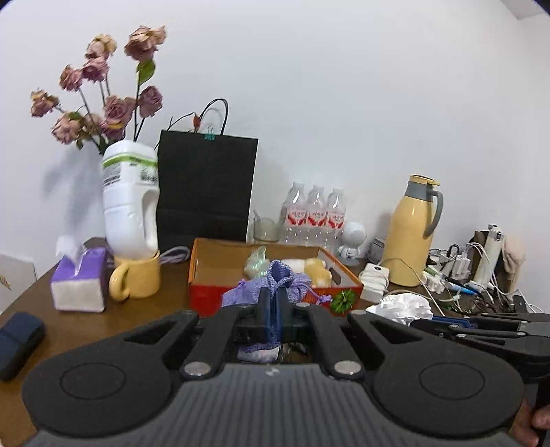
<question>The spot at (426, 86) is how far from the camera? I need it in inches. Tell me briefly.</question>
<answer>In this image, the depth of the spot at (426, 86) is roughly 28.3 in.</answer>
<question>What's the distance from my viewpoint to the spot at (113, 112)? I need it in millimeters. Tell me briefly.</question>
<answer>The spot at (113, 112) sits 428 mm from the camera.</answer>
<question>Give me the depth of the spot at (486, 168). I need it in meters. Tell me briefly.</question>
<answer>The spot at (486, 168) sits 0.869 m from the camera.</answer>
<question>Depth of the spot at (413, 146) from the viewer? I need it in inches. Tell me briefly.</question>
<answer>Measured from the camera, the spot at (413, 146) is 30.8 in away.</answer>
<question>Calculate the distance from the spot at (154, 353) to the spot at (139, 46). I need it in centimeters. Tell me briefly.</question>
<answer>From the spot at (154, 353) to the spot at (139, 46) it is 49.8 cm.</answer>
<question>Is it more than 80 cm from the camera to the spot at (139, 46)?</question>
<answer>No.</answer>
